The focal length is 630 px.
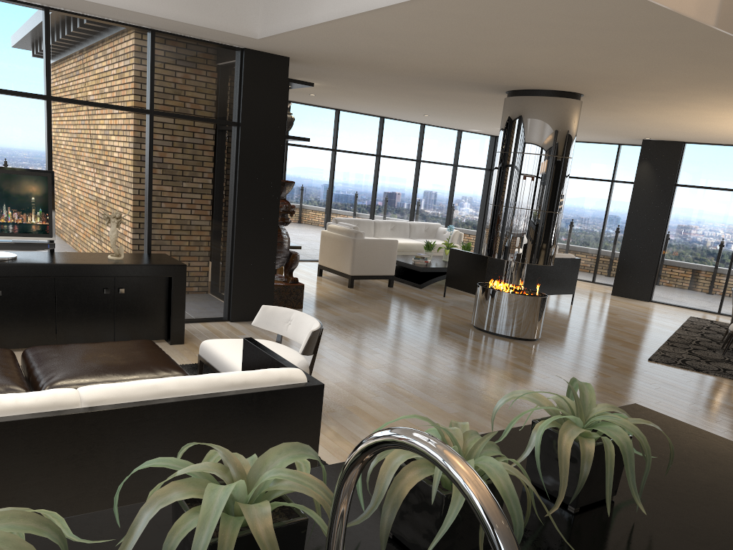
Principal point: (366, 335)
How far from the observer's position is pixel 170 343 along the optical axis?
5751 millimetres

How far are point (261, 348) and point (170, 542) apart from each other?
8.28ft

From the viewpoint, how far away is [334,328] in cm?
699

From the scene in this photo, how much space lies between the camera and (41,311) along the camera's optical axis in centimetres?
515

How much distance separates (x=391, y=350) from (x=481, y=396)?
134 cm

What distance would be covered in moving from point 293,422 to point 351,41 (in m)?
3.74

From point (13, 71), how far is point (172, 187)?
62.3 inches

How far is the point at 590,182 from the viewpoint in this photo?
12.7m

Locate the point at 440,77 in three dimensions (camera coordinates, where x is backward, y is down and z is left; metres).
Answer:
(-6.64, -2.71, -0.78)

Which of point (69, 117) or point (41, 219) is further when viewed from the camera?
point (69, 117)

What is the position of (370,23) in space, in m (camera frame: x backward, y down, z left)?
(-4.56, -2.25, -0.03)

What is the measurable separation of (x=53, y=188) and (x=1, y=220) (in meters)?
0.47

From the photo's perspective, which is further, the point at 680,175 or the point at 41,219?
the point at 680,175

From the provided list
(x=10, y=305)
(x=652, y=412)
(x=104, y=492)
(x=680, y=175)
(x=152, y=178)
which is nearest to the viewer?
(x=652, y=412)

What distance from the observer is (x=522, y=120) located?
6890 mm

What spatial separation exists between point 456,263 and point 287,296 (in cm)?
289

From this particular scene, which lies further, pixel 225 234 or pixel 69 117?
pixel 225 234

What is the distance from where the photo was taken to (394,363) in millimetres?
5923

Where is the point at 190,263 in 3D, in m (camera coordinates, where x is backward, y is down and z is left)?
(-6.46, -0.74, 1.80)

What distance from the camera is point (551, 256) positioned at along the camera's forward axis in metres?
7.12

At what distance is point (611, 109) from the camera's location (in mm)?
7692

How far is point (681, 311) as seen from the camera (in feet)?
34.5

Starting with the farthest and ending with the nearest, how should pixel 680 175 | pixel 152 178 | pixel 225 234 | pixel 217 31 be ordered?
1. pixel 680 175
2. pixel 225 234
3. pixel 152 178
4. pixel 217 31
